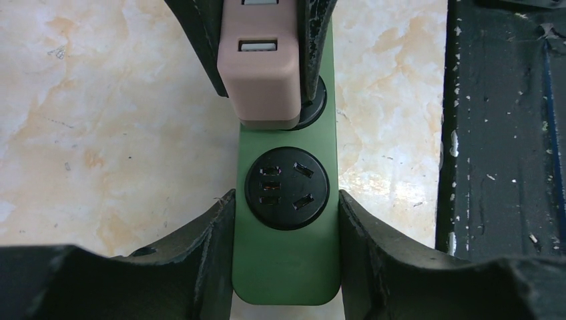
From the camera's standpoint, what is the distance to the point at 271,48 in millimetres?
90

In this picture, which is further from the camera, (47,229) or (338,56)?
(338,56)

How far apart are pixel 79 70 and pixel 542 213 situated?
0.307 metres

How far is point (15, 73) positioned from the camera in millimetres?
192

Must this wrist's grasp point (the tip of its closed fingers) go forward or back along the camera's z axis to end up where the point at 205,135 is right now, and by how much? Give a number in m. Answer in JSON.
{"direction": "forward", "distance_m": 0.031}

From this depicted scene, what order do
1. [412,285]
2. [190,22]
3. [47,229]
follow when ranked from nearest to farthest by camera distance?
[412,285], [190,22], [47,229]

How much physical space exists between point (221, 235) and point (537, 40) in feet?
0.855

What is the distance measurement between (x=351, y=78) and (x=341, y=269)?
13.1 cm

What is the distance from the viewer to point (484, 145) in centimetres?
18.2

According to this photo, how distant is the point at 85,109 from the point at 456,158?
23.9 centimetres

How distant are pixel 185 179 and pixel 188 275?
10.7cm

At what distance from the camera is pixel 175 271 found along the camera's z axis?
2.47 inches

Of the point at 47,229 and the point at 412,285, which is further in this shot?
the point at 47,229

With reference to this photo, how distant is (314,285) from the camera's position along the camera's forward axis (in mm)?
116

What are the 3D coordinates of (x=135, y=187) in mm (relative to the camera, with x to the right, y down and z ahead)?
(-89, 16, 168)

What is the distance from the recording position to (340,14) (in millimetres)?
218

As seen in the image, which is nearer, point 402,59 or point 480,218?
point 480,218

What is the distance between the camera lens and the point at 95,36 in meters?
0.204

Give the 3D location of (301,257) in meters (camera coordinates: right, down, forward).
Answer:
(0.006, 0.040, 0.119)

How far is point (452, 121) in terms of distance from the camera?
0.188 m

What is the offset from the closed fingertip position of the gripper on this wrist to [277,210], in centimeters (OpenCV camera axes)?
(-0.4, 0.2, -2.9)

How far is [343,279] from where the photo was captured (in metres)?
0.128

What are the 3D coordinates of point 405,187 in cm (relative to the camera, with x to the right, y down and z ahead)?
(7.1, 1.6, 17.3)

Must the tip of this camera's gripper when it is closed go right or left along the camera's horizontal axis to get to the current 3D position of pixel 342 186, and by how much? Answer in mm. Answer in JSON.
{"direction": "right", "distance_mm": 32}

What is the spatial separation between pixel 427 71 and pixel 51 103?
25.5cm

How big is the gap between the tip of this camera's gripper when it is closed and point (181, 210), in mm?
63

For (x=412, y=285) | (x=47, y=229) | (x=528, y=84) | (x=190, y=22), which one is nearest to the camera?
(x=412, y=285)
